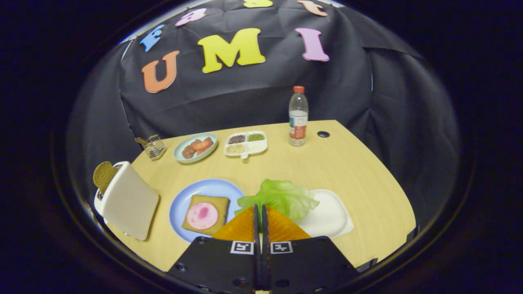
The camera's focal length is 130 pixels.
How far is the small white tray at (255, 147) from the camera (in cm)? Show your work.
Physical size ≈ 16.9 cm
Opposite edges: (223, 148), (267, 142)
Size in the image = √((267 − 223)² + (148 − 142)²) = 44 px
Depth = focal length × physical size ÷ size in the image = 130 × 16.9 ÷ 44 = 49.9 cm
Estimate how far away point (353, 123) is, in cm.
75.4
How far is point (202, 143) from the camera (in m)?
0.515
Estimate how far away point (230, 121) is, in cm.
75.0
